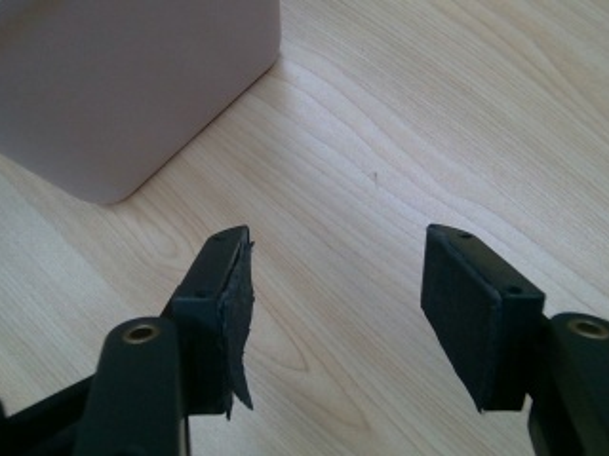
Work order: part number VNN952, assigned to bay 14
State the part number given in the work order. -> VNN952
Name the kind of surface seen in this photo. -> Light wood-grain surface
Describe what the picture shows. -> Two black gripper fingers are held open over a pale surface, with a smooth pinkish-grey object with rounded corners at the upper left.
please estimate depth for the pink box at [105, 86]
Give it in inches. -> about 6.1 inches
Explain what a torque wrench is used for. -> A torque wrench is used to tighten bolts or nuts to a specific torque.
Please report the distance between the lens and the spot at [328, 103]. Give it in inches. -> about 9.5 inches
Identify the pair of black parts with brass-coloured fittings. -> They are the fingers of a gripper.
